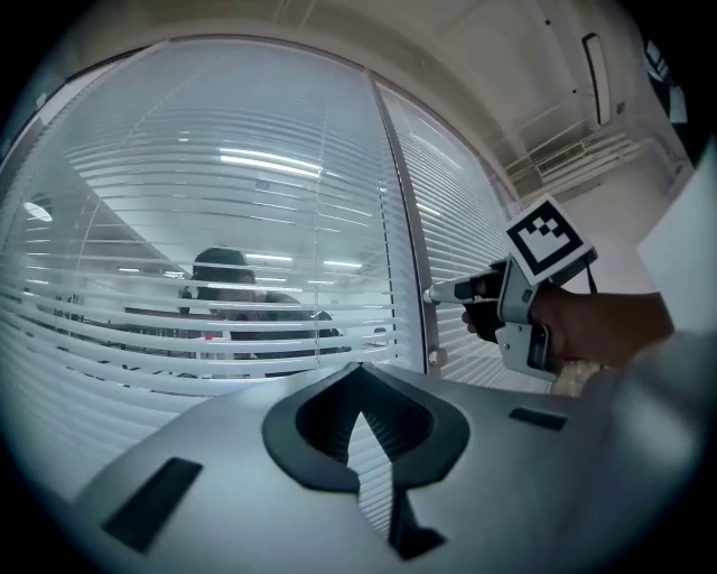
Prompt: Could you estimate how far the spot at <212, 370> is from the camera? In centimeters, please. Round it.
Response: 13 cm

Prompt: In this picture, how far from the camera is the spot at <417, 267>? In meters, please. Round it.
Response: 0.27 m

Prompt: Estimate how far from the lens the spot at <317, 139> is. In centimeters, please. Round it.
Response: 26 cm

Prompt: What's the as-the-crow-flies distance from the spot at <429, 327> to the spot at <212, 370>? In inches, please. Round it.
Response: 11 in

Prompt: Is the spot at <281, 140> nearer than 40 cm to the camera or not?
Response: yep

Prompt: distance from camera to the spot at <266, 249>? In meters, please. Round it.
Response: 0.19 m

